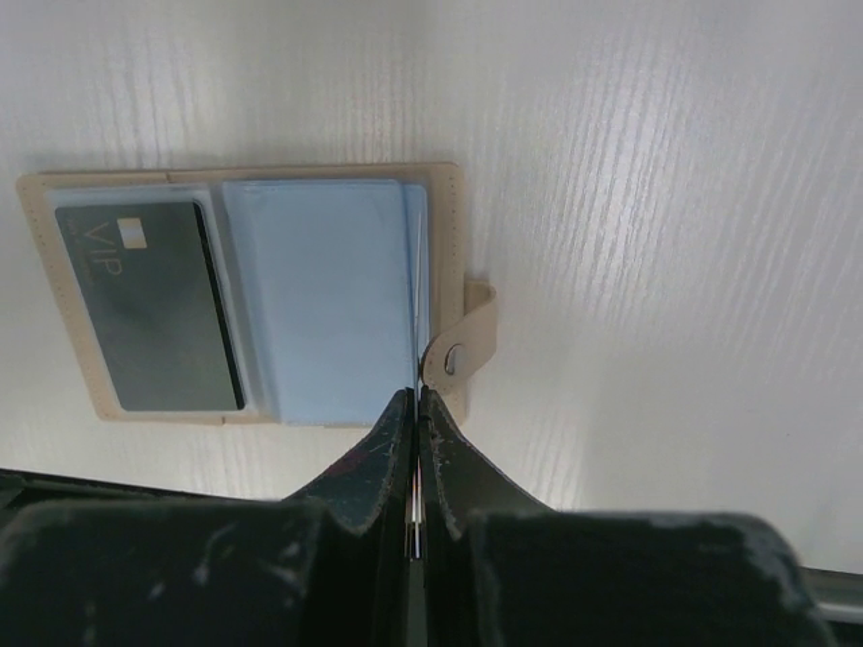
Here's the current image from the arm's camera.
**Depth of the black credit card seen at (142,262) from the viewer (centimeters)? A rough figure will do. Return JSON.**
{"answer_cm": 19}

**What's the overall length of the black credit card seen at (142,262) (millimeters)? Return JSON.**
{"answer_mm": 85}

